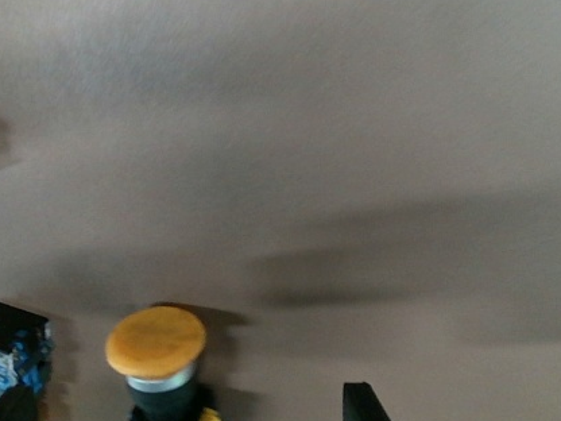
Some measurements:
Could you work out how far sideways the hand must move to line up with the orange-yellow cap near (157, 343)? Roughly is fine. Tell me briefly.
About 14 mm to the left, I think.
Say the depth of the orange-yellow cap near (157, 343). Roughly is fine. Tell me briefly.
198 mm.
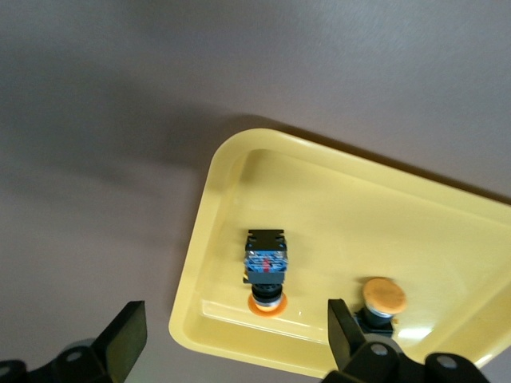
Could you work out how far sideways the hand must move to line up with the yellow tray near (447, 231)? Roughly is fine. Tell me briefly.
About 180 mm to the right, I think.
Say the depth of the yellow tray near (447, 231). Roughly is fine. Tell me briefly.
271 mm.
